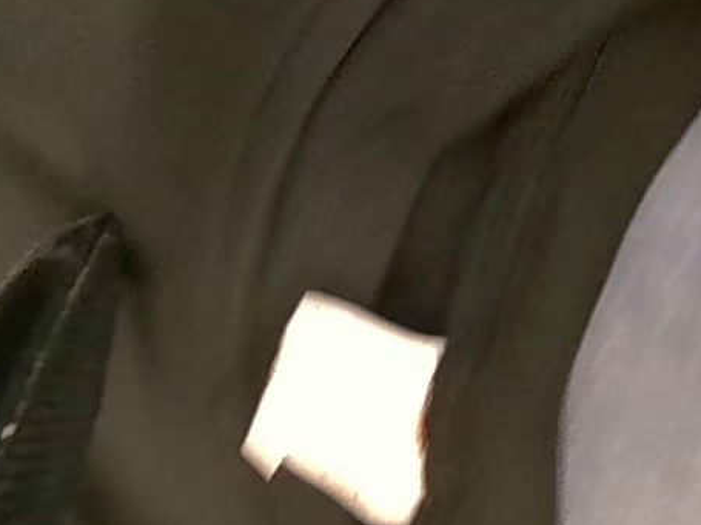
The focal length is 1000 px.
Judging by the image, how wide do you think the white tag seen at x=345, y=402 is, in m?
0.021 m
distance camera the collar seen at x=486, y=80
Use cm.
10.4 cm
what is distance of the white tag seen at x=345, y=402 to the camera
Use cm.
12.9 cm
